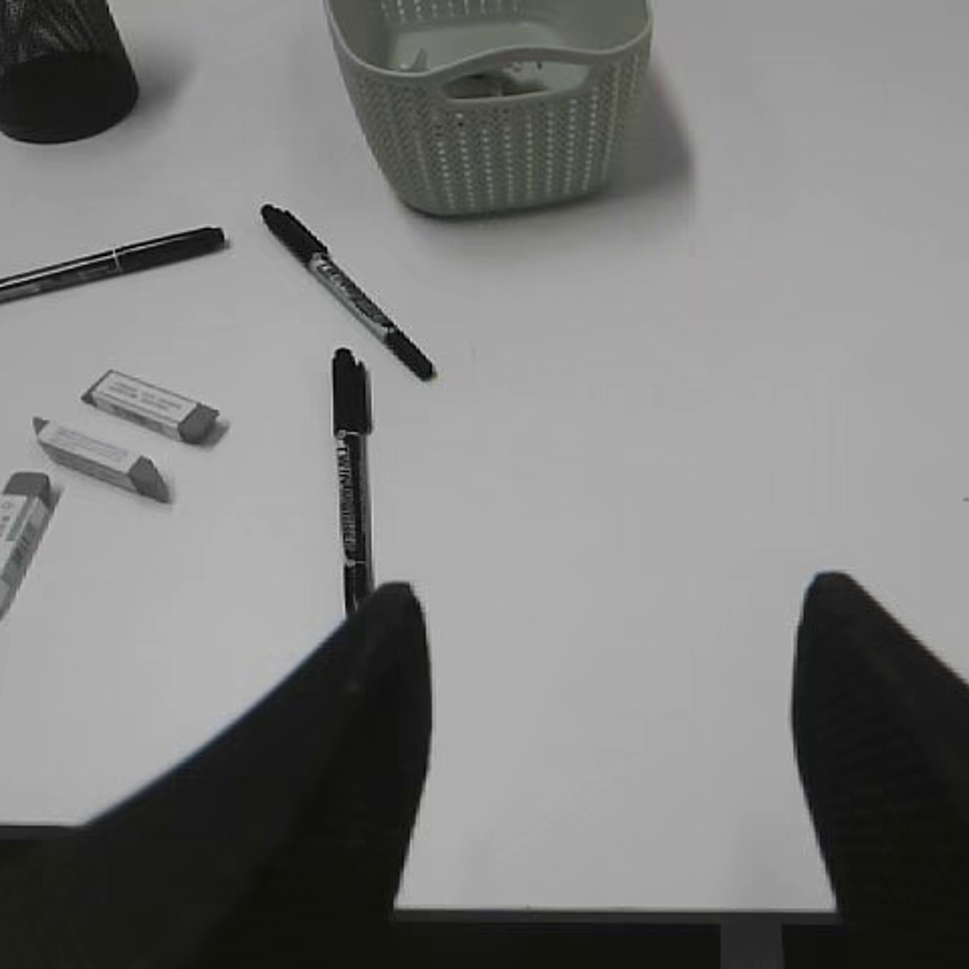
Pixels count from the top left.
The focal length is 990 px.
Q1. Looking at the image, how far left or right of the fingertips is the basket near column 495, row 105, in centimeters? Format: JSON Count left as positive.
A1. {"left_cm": 4.8}

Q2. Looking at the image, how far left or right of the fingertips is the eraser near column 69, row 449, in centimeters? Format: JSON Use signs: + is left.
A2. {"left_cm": 21.5}

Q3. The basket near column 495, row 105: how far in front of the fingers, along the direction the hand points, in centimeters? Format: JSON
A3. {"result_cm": 37.6}

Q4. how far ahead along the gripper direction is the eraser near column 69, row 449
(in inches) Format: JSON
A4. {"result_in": 10.7}

